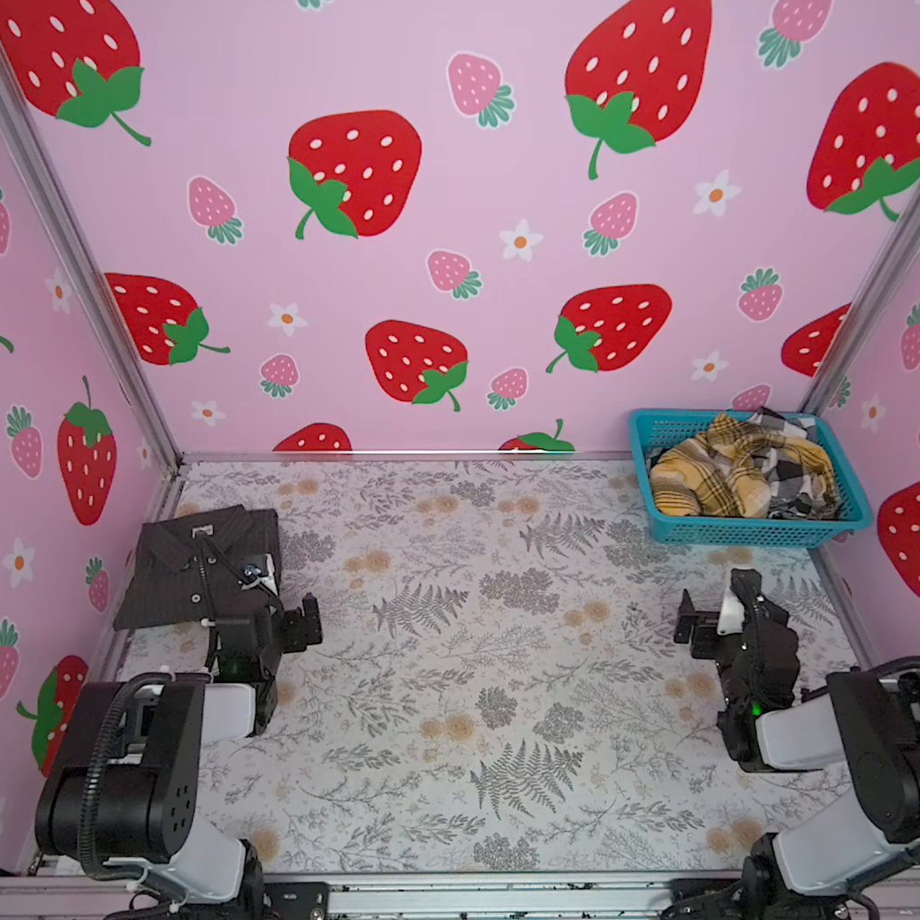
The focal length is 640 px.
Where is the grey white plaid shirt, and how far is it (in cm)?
(794, 491), 101.5 cm
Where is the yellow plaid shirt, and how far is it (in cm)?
(713, 474), 105.6 cm
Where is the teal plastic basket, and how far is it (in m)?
(674, 530), 1.055 m
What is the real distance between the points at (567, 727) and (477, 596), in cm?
24.7
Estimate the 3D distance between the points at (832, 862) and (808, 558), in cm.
62.0
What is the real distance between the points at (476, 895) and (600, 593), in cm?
47.7
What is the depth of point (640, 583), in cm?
105.6
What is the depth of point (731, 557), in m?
1.090
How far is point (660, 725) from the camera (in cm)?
90.7
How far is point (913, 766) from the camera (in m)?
0.474
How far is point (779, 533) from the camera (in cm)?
105.0
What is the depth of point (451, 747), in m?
0.886
